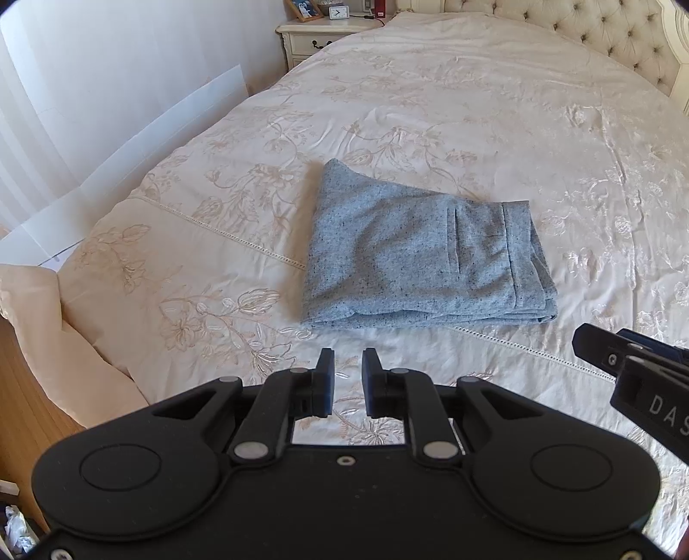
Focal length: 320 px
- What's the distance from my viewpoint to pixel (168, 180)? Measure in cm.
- Maybe 51.8 cm.
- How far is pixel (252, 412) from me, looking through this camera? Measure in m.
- 0.074 m.
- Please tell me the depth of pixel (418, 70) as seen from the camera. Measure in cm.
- I'd estimate 75.3 cm.
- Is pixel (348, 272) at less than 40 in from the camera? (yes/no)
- Yes.
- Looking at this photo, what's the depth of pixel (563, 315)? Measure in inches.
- Maybe 14.2 in.
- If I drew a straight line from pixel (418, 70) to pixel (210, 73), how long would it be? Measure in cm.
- Approximately 99.8 cm.
